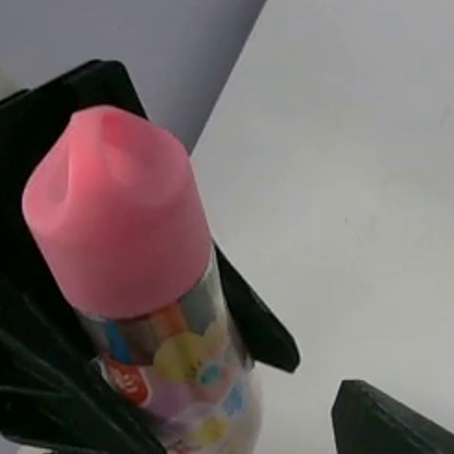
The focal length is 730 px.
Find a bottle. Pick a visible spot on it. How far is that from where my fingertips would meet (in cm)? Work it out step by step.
Where the fingertips would meet: pixel (126, 394), depth ≈ 14.9 cm
Bottle: pixel (115, 218), depth ≈ 16.4 cm
Ahead = object depth − fingertip depth = 16.4 − 14.9 = 1.5 cm
Right of the fingertips ≈ -0.3 cm
Down from the fingertips ≈ -3.8 cm
Distance = √(ahead² + right² + down²) = √(1.5² + (-0.3)² + (-3.8)²) = 4.1 cm
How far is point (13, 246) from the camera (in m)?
0.252
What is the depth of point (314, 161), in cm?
68.7
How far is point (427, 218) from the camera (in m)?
0.573
